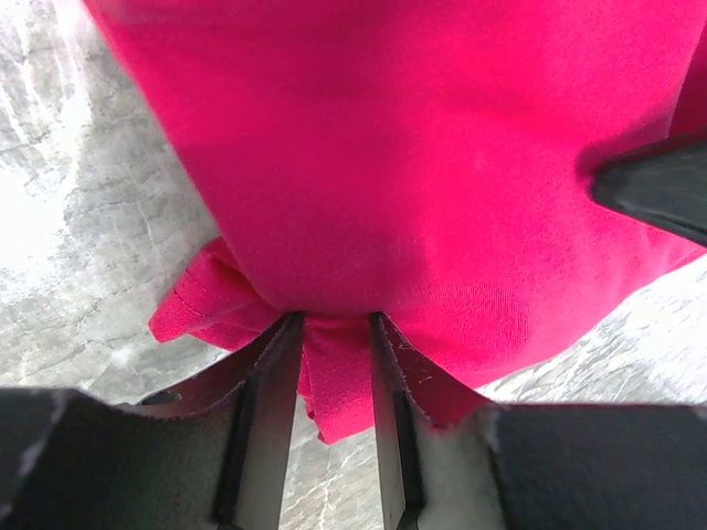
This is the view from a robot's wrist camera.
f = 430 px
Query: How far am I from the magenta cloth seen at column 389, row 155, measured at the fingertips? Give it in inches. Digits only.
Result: 2.4
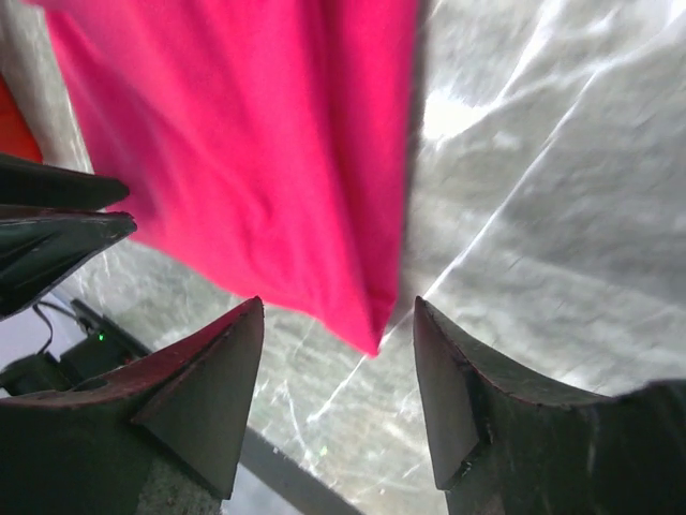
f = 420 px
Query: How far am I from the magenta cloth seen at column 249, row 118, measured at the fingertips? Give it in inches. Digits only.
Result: 3.4
